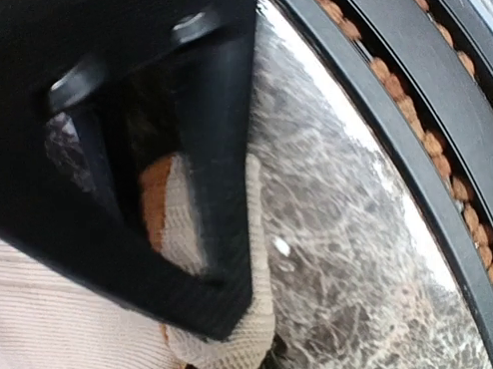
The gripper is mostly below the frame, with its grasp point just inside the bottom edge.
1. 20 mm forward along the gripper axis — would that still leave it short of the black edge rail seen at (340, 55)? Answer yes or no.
Yes.
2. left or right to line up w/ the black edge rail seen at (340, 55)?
I'm going with right.
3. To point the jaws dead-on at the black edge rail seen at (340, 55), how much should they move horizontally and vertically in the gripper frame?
You'd move 33 mm to the right and 83 mm up.
